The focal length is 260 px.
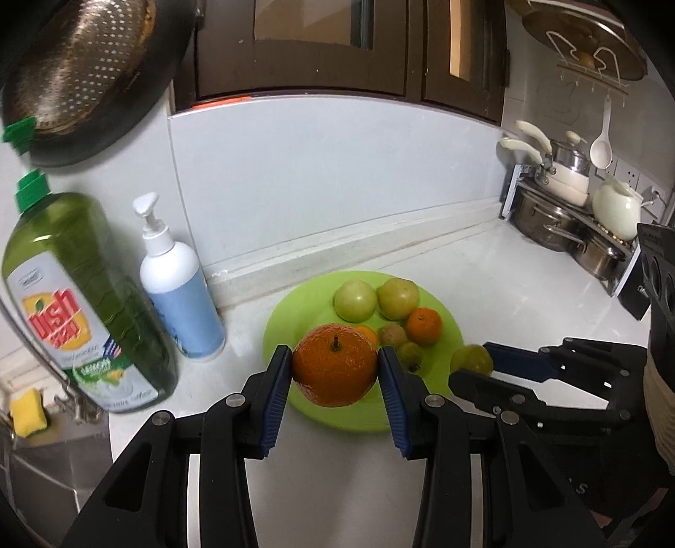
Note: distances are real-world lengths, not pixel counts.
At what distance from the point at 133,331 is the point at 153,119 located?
20.2 centimetres

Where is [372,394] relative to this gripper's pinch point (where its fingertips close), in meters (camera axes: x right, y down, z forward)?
(0.037, 0.070, 0.104)

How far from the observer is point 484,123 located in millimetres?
405

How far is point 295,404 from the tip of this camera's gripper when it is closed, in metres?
0.114

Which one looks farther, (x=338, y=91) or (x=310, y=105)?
(x=338, y=91)

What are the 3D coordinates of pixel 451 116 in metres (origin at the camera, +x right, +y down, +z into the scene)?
(0.205, -0.297, 0.349)

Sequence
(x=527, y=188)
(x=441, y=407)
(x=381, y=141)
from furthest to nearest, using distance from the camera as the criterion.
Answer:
(x=527, y=188), (x=381, y=141), (x=441, y=407)

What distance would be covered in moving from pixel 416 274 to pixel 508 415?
34.5 centimetres

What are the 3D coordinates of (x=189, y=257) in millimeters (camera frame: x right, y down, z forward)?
(-129, -25, 203)

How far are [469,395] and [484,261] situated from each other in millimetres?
390

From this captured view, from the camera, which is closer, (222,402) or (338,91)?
(222,402)

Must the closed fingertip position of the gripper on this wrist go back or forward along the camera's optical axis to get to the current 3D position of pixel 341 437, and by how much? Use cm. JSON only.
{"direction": "forward", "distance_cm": 7.5}

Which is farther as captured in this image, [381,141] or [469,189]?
[469,189]

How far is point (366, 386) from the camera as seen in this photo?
0.107 metres

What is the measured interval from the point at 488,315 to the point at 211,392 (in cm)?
36.9

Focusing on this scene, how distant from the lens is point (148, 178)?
19.9 cm

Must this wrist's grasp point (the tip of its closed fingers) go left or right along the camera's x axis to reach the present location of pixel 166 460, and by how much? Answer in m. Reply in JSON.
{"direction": "left", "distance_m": 0.045}

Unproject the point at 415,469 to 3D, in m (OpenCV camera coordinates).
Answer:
(0.072, 0.162, 0.178)

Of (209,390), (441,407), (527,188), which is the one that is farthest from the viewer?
(527,188)

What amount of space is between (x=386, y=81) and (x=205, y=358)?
0.485 meters

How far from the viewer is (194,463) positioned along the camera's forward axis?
0.558 feet

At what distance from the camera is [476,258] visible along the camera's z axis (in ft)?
1.448

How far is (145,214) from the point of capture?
0.481ft

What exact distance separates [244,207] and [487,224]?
573 millimetres

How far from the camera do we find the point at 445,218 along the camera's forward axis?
1.563ft

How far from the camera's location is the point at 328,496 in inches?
6.37

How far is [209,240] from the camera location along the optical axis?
28.2 centimetres
